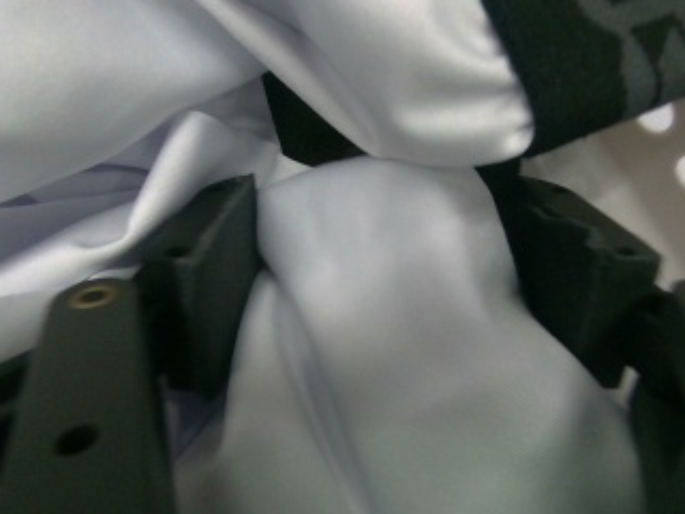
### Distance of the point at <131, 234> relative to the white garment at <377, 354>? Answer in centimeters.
about 4.9 cm

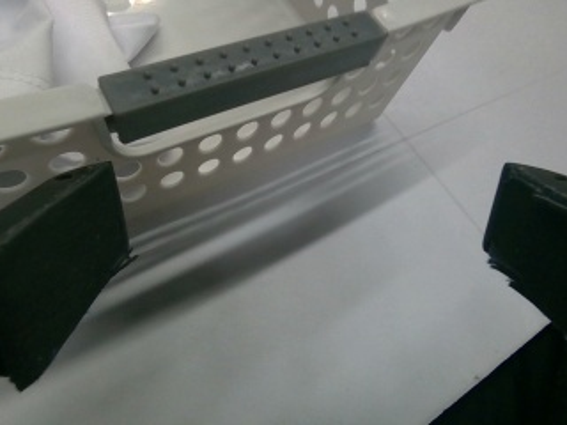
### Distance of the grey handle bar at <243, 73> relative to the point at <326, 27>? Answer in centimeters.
about 2.9 cm

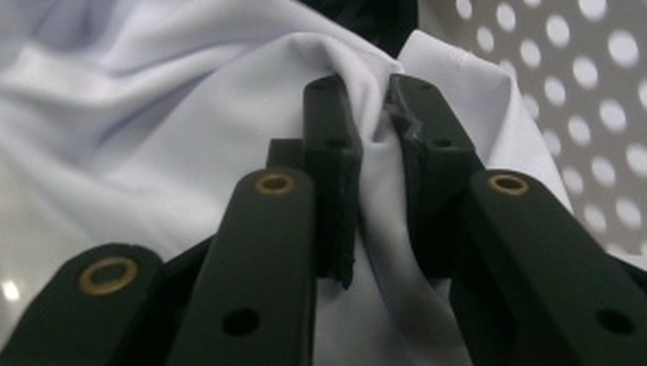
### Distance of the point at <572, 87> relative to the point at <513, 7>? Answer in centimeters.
about 3.2 cm

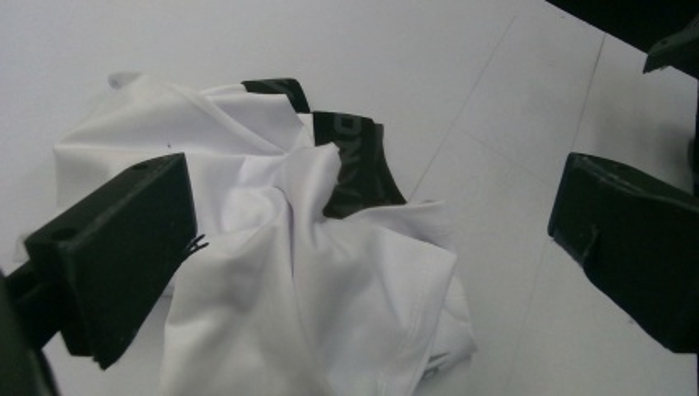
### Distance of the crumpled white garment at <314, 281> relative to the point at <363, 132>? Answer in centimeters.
about 10.5 cm

